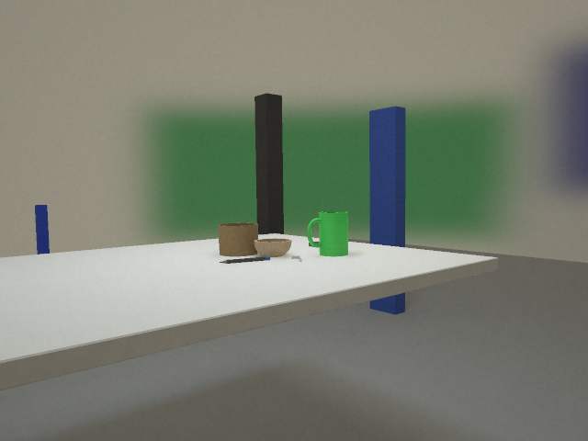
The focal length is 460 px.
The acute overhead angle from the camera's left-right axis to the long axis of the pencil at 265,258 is 25 degrees.
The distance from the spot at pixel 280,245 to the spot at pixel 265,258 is 5.8 centimetres.
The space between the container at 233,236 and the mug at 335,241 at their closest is 13.5 centimetres.
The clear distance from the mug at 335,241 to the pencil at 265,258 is 11.0 centimetres.
